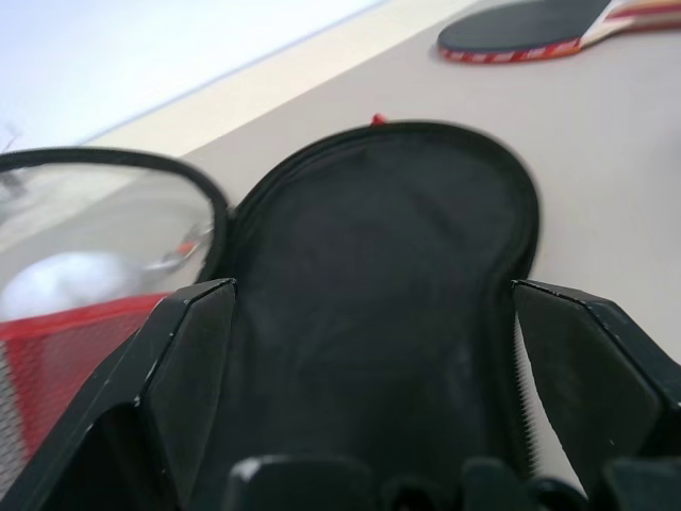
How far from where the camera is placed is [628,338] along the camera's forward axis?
6.7 centimetres

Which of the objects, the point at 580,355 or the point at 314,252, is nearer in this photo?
the point at 580,355

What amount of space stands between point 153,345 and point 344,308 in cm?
14.0

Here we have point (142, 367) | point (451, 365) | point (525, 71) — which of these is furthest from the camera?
point (525, 71)

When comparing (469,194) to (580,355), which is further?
(469,194)

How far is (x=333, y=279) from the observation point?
0.715 feet

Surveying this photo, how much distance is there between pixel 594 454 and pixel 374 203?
0.187 m

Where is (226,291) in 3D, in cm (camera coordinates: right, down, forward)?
(-2.6, 0.7, 9.3)

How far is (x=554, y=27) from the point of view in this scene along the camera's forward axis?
1.121 feet

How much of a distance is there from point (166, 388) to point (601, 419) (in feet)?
0.229

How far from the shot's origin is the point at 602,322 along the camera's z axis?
2.80 inches

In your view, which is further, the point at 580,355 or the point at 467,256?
the point at 467,256

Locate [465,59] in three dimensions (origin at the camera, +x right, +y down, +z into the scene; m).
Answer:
(0.107, -0.173, 0.359)

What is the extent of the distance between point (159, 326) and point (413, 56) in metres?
0.414

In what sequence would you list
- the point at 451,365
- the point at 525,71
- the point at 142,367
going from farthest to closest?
the point at 525,71, the point at 451,365, the point at 142,367

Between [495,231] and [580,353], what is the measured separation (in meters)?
0.135

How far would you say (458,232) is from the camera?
209 millimetres

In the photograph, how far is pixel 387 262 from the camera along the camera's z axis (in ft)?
0.704

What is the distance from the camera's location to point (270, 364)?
7.49 inches

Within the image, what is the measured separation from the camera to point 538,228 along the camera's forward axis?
19.5cm

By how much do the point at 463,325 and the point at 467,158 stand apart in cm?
11.2

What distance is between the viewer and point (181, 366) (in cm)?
6.7

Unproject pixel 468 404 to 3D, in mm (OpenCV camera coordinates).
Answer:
(45, 52, 148)
